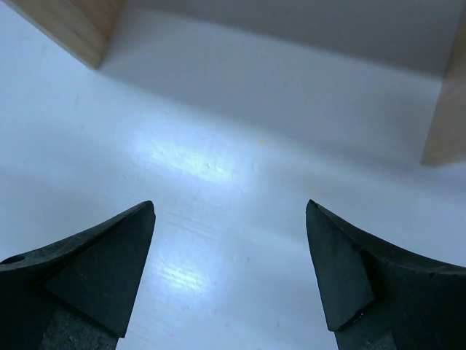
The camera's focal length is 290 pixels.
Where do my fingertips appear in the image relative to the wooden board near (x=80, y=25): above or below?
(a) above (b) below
b
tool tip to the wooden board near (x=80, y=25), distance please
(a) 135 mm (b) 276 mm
b
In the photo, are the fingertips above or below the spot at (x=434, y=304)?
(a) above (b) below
a
